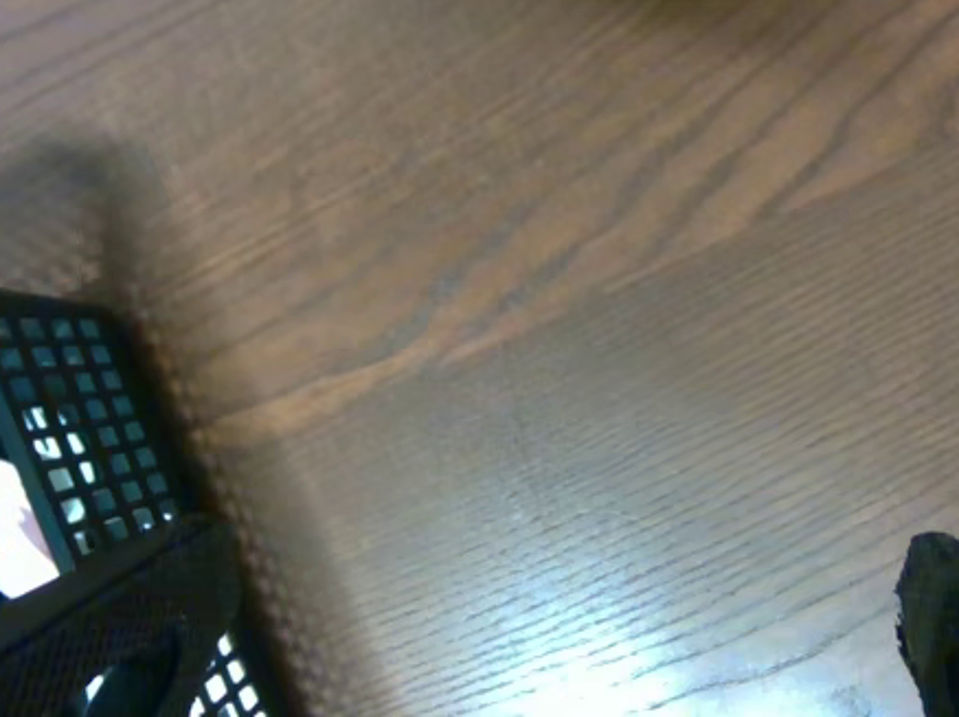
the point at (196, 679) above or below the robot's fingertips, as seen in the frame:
below
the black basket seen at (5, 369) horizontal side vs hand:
left
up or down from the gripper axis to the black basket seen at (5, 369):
down
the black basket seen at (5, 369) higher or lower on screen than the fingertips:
higher
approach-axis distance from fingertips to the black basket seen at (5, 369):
14.8 cm
